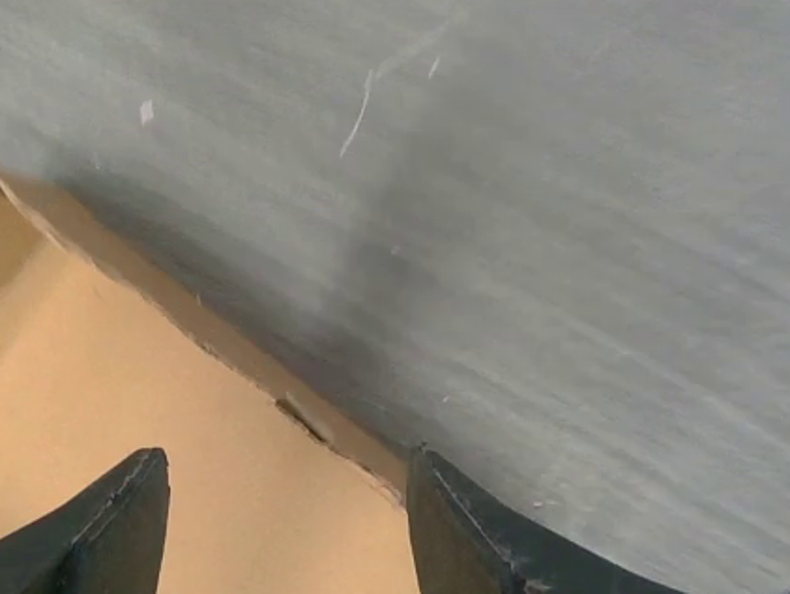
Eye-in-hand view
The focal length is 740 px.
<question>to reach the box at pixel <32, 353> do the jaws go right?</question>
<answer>No</answer>
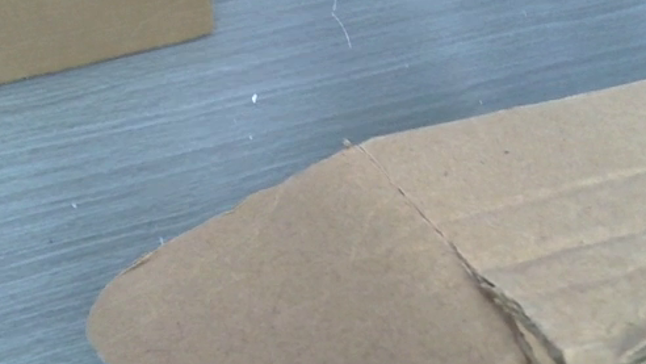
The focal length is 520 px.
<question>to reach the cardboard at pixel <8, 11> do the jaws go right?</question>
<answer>No</answer>
